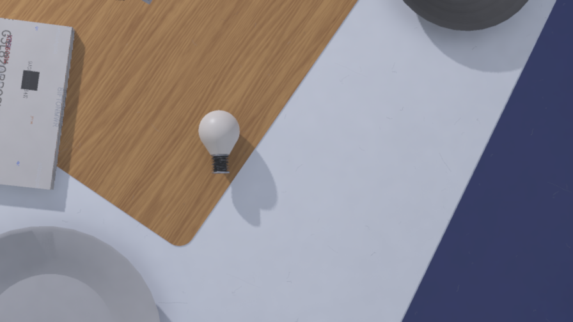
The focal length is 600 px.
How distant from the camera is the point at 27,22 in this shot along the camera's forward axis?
541mm

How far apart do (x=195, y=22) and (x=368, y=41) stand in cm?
16.7

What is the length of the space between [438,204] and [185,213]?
0.24 metres

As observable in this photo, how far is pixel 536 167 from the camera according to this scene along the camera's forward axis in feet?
4.27

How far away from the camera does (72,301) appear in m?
0.54

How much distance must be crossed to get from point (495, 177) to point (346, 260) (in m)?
0.83

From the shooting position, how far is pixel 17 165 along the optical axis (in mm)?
533

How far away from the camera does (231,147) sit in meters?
0.54

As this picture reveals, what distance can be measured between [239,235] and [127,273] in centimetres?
10.6

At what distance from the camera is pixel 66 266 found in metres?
0.54

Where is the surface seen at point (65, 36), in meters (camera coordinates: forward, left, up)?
(0.542, 0.201, 0.114)

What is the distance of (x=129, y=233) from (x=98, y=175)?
2.39 inches

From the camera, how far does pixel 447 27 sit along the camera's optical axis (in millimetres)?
560

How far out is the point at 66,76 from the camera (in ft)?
1.80

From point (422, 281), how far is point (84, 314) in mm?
876

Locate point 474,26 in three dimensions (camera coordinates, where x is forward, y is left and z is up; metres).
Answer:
(0.563, -0.177, 0.127)

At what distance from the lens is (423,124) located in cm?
57.6

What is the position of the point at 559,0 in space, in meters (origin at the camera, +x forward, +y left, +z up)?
(1.325, -0.607, 0.358)
